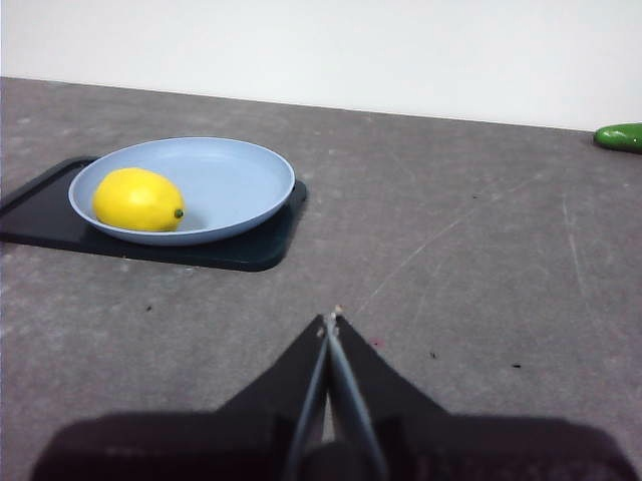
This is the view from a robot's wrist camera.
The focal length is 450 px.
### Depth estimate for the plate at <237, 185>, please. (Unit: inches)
I'd say 18.1 inches.

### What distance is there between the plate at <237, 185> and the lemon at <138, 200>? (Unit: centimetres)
Looks like 12.8 centimetres.

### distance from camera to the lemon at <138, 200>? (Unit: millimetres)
The camera is 346 millimetres from the lemon at <138, 200>.

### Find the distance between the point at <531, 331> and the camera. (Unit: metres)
Depth: 0.317 metres.

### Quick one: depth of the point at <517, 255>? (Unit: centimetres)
Looks like 39.8 centimetres.

